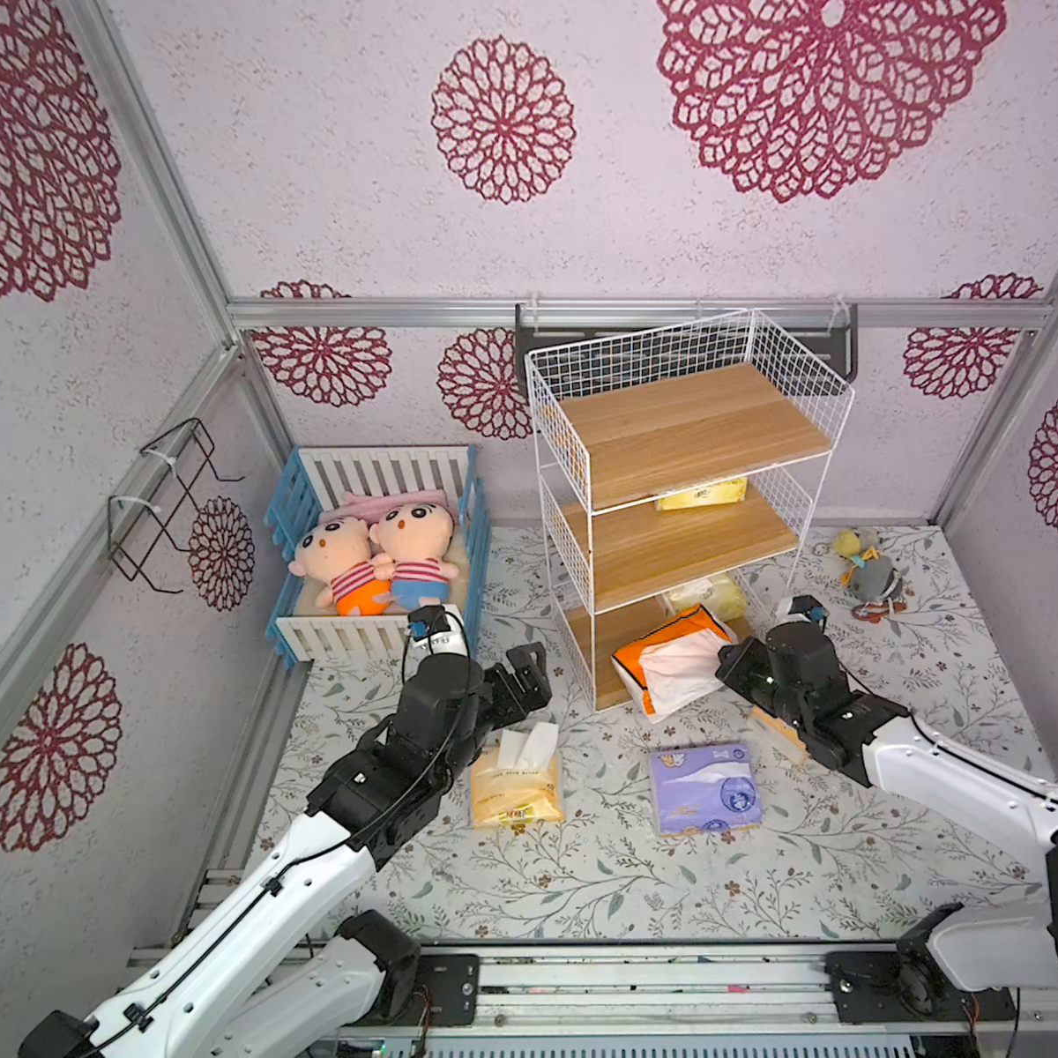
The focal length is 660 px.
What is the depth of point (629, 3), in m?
0.705
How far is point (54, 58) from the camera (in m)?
0.670
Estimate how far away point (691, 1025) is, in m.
0.738
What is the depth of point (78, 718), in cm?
71.0
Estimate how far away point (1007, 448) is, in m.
1.098
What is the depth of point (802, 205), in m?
0.860
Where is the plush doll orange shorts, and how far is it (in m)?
(339, 555), 1.020 m
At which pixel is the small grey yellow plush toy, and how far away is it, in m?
(871, 577), 1.086 m
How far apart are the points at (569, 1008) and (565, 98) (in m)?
1.054
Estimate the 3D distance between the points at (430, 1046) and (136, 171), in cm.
107.2
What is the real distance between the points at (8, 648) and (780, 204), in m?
1.000
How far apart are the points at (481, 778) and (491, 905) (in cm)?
15.3
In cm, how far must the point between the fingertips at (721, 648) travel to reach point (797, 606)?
12.7
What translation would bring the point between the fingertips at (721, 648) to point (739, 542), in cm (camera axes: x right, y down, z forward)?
2.0, -14.1, -1.7
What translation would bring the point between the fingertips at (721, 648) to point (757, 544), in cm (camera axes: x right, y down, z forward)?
4.5, -13.9, -1.6
